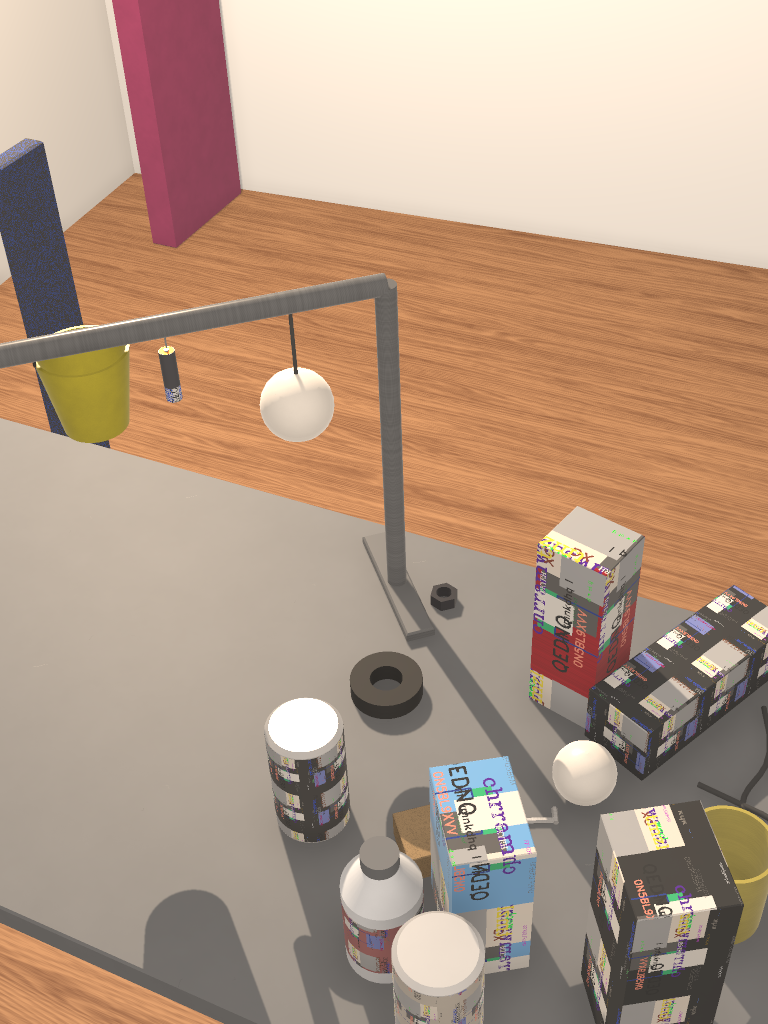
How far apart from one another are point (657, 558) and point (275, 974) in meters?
1.806

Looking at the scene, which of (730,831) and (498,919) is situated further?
(730,831)

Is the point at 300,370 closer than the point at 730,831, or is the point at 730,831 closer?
the point at 730,831

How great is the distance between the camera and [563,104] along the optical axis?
3493 mm

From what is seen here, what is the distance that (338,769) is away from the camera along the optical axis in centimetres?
106.1

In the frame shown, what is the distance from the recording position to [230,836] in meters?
1.115

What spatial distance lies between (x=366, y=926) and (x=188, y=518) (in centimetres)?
61.7

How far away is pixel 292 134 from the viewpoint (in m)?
3.873

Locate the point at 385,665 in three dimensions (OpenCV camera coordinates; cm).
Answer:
(0.1, 15.0, 123.8)

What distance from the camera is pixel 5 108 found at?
3505 mm

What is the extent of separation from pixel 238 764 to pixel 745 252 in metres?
2.818

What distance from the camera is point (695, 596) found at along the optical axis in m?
2.581

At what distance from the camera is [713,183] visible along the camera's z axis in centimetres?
347.3

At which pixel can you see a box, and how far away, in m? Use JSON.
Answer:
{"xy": [681, 683], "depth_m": 1.145}

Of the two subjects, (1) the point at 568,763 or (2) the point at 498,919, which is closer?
(2) the point at 498,919

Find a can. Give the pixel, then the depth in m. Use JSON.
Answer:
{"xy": [308, 769], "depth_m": 1.038}

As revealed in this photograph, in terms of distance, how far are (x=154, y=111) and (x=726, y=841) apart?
9.741 ft

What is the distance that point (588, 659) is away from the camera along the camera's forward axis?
1135mm

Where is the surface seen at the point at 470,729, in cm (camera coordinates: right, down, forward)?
(8.2, 20.5, 119.8)
